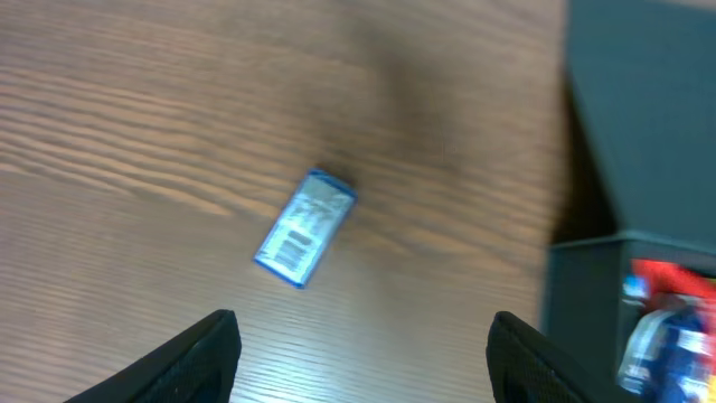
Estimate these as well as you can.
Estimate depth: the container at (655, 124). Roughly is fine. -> approx. 0.26 m
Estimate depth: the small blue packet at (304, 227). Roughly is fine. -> approx. 0.25 m
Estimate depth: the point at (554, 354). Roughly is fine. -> approx. 0.07 m
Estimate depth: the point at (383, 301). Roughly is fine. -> approx. 0.27 m
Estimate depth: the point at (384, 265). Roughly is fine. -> approx. 0.27 m
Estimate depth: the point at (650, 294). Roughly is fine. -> approx. 0.23 m
